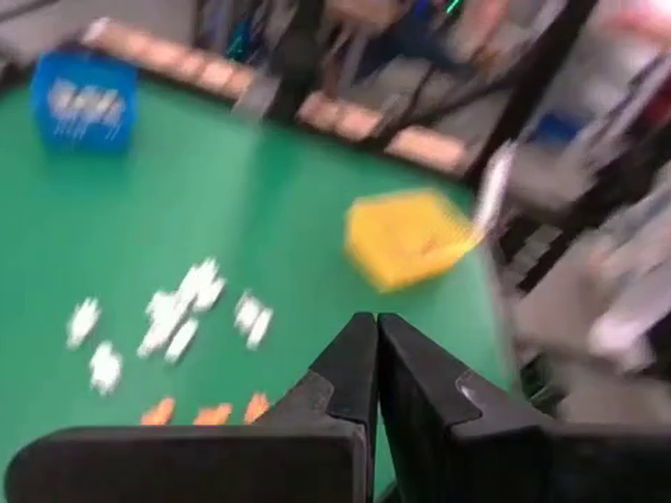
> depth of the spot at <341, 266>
57.6 cm.
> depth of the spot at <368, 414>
6.2 cm.
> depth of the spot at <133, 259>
46.7 cm.
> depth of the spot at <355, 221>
57.1 cm.
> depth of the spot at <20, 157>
52.0 cm.
